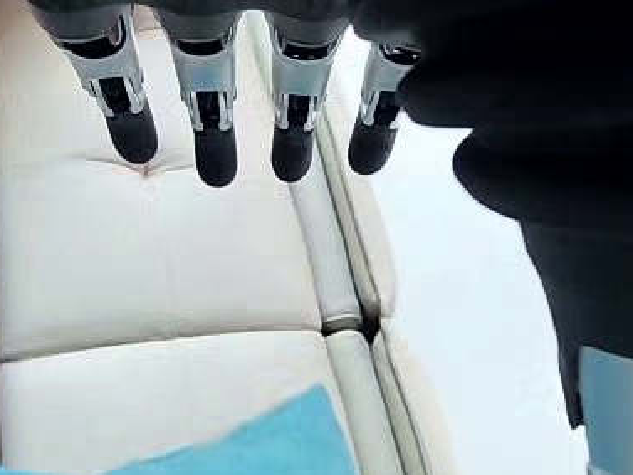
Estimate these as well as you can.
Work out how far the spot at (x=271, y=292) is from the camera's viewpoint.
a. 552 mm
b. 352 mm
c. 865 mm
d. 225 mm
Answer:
a. 552 mm
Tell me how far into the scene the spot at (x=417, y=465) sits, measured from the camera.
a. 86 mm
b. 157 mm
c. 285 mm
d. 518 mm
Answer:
d. 518 mm
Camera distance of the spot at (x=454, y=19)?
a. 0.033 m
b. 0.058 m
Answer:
b. 0.058 m
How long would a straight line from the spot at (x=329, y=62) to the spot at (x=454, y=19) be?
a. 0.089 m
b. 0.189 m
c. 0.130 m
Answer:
a. 0.089 m
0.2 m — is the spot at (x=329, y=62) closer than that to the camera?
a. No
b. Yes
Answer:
b. Yes
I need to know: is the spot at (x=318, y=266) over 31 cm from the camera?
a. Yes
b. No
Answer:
a. Yes
